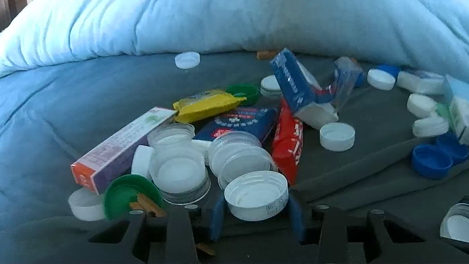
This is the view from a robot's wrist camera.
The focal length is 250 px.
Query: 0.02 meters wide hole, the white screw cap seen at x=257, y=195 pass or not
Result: No
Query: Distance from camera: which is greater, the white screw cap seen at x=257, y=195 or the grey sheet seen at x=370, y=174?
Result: That's the grey sheet.
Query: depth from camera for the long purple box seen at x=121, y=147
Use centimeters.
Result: About 18.0 centimeters.
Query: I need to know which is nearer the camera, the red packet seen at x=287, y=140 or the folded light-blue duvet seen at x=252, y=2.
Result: The red packet, it seems.
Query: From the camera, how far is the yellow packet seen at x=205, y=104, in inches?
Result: 8.5 inches from the camera.
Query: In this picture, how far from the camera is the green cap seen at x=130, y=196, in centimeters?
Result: 13.9 centimeters, roughly.
